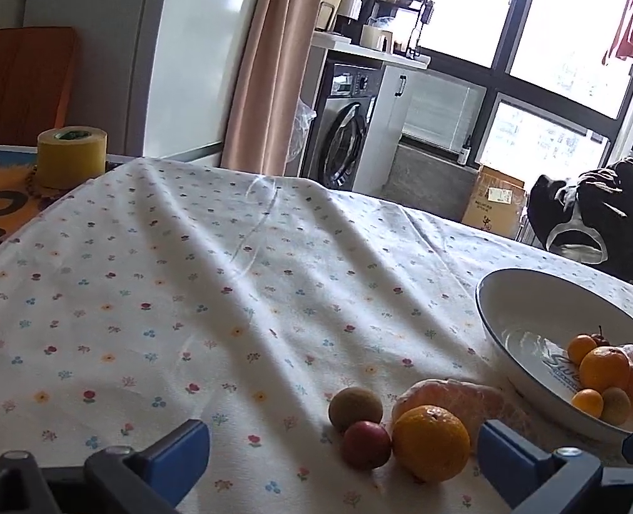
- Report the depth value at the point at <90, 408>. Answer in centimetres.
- about 20.6 centimetres
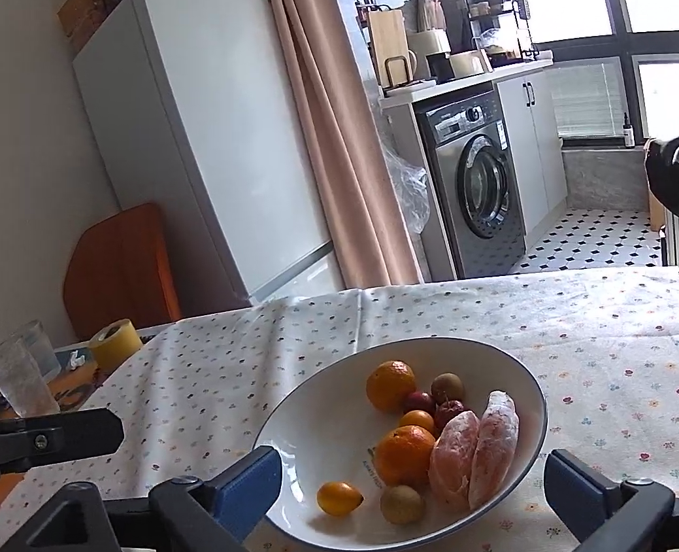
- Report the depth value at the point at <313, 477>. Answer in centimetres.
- about 33.4 centimetres
